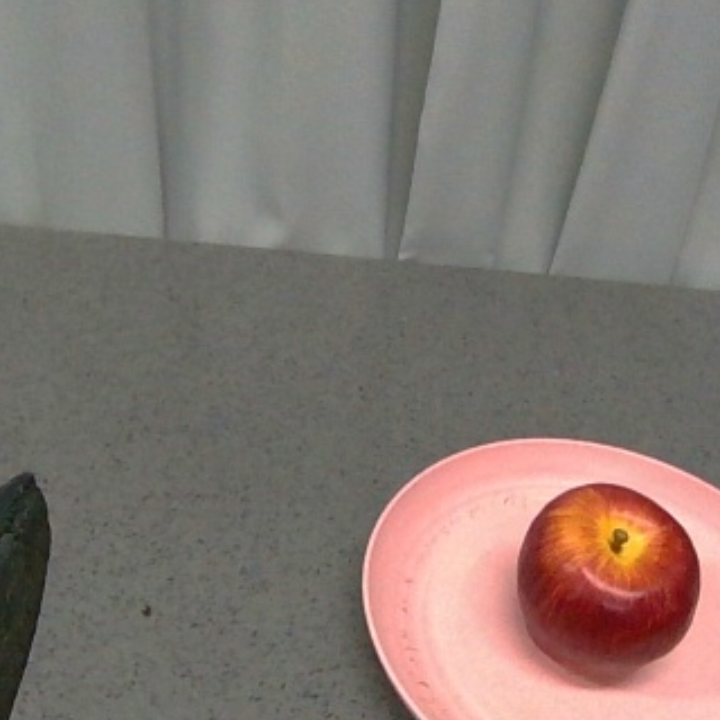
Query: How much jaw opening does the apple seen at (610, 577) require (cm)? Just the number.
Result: 7.7
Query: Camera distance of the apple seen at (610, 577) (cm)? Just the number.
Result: 38.4
